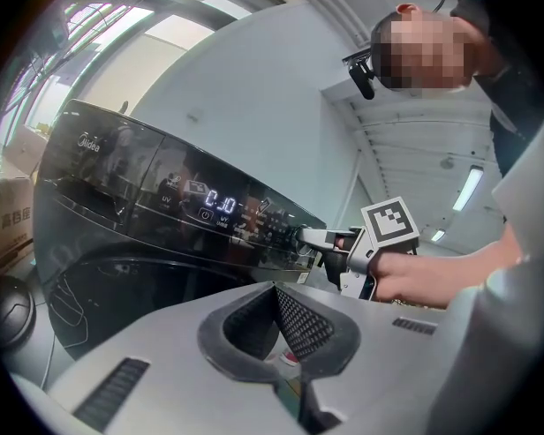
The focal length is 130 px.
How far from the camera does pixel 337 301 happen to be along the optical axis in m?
0.073

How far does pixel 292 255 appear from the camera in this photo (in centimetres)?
27.0

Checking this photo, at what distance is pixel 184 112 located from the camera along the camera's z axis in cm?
62.8

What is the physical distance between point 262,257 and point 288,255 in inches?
2.44

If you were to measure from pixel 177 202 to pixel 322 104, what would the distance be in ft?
6.040

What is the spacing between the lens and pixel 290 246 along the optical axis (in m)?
0.262

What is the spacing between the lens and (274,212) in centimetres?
22.1

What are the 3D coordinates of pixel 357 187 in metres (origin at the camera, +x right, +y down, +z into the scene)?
(1.690, -0.594, 2.345)

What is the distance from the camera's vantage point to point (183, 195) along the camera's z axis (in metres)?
0.141

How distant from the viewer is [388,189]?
269.4cm

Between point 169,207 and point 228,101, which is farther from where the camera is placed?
point 228,101

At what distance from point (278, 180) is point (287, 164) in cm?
17.6

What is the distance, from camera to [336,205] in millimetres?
1756

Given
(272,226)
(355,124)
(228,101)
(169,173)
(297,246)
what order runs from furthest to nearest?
1. (355,124)
2. (228,101)
3. (297,246)
4. (272,226)
5. (169,173)

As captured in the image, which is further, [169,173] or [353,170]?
[353,170]

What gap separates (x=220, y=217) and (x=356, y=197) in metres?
2.866

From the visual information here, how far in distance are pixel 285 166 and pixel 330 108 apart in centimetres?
110.3

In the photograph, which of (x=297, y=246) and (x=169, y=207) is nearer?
(x=169, y=207)

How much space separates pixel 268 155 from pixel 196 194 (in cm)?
100.1

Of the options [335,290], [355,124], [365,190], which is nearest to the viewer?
[335,290]

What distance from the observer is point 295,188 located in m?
1.264

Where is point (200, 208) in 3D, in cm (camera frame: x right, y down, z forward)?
(-9.0, -1.1, 15.5)

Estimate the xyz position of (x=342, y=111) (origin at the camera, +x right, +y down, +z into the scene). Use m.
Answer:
(0.933, -1.408, 1.365)
